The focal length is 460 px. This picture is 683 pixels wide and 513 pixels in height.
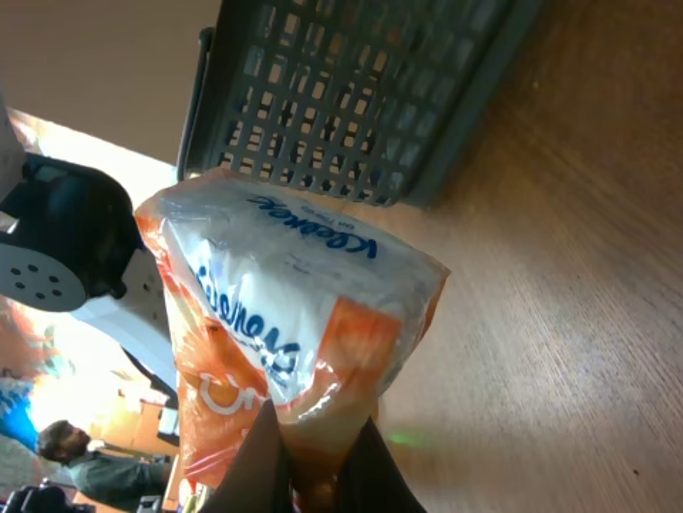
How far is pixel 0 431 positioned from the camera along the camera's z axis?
3595 mm

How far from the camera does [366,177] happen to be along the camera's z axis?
516 millimetres

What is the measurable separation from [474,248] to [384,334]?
0.368 metres

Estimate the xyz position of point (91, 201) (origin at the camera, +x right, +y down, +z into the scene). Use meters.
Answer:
(-0.175, -0.038, 0.313)

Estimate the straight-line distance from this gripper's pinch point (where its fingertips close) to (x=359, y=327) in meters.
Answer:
0.031

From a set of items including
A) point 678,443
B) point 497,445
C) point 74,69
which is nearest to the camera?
point 678,443

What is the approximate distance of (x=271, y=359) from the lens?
0.082m

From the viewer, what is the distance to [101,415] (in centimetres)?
367.1

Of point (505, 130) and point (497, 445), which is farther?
point (505, 130)

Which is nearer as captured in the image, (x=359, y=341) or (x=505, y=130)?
(x=359, y=341)

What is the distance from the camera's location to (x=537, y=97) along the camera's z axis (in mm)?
404

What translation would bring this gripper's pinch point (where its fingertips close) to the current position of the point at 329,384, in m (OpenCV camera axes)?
(0.004, -0.013, -0.017)

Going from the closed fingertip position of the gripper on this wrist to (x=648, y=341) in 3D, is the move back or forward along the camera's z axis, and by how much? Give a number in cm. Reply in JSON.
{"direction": "forward", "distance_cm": 14.6}

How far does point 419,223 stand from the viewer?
1.846ft

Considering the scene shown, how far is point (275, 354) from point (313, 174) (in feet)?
1.413

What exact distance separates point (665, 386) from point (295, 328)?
22.2cm

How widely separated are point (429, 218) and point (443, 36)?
7.56 inches

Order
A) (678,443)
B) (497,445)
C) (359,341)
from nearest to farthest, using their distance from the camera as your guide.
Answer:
(359,341), (678,443), (497,445)

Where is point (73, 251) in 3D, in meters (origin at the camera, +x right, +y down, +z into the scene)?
(-0.173, -0.003, 0.286)

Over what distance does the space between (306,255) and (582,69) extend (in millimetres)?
359

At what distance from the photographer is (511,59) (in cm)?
46.1

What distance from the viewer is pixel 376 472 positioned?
65 millimetres

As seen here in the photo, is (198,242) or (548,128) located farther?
(548,128)

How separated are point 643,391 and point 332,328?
22.3 cm

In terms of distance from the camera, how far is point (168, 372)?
0.381 meters

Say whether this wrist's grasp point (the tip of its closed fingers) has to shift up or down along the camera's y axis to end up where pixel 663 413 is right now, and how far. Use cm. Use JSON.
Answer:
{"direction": "down", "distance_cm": 3.8}

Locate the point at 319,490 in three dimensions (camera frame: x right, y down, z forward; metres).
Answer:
(-0.004, 0.040, 0.080)
